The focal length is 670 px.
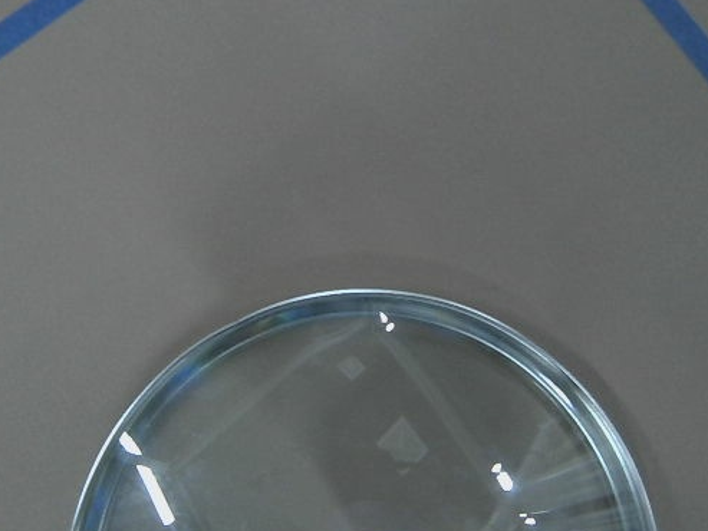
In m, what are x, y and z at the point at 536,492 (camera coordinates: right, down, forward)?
(0.056, 0.070, 0.210)

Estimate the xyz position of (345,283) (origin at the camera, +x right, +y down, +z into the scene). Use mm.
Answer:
(-3, 6, 216)

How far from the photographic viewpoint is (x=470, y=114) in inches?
8.79

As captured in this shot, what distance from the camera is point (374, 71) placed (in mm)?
221

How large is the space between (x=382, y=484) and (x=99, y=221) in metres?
0.12

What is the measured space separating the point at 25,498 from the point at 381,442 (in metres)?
0.11

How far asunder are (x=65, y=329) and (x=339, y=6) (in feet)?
0.46

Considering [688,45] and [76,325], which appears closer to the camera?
[76,325]

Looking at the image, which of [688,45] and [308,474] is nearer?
[308,474]

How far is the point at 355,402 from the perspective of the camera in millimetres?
208

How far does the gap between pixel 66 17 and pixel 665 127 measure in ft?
0.67

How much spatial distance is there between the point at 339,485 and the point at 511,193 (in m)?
0.11

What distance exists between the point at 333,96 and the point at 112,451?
13.3cm

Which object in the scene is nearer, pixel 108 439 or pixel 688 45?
pixel 108 439

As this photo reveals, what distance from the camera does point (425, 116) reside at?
22.2 centimetres

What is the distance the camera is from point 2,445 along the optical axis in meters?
0.21

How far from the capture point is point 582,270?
223 millimetres

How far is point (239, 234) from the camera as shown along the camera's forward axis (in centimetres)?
21.5

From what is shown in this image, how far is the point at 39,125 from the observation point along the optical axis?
0.21 m

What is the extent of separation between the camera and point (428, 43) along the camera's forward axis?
0.733 ft

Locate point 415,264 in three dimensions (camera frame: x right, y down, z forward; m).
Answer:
(0.020, 0.000, 0.219)
